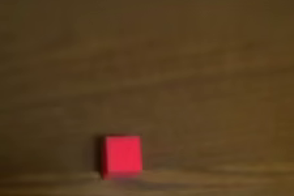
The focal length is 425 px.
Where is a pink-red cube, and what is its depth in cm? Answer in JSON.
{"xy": [120, 156], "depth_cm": 32.0}
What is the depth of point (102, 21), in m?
0.391
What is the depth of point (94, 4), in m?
0.396
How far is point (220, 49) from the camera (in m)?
0.415
